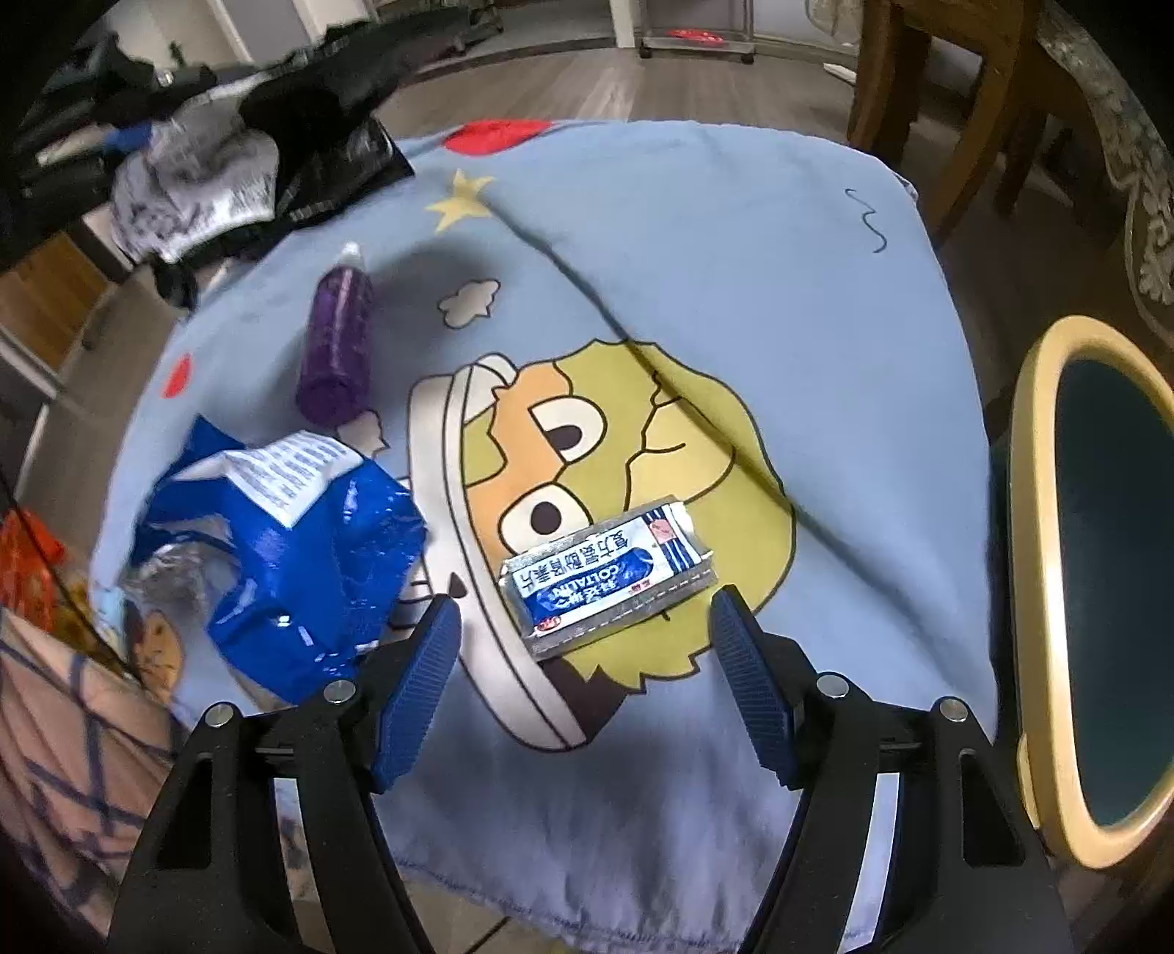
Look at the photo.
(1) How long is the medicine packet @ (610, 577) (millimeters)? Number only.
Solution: 56
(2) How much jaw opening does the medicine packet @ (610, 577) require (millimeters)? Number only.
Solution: 30
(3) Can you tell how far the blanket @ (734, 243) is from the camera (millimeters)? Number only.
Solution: 175
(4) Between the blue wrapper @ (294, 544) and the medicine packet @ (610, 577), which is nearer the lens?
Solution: blue wrapper
